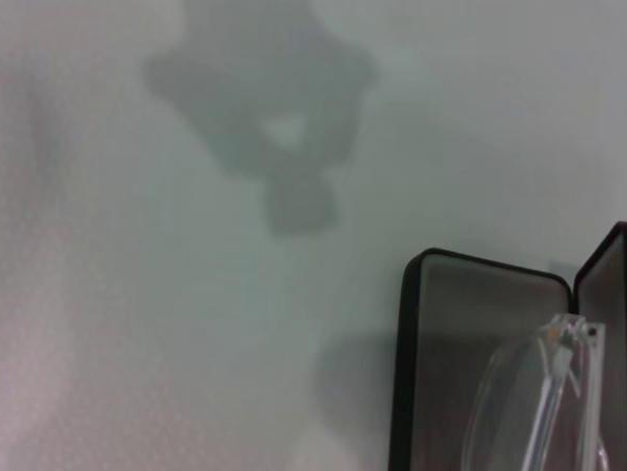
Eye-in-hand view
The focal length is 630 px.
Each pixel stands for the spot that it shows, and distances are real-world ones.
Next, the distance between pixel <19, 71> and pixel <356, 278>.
133 millimeters

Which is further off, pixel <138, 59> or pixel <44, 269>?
pixel <138, 59>

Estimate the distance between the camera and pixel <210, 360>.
203 millimeters

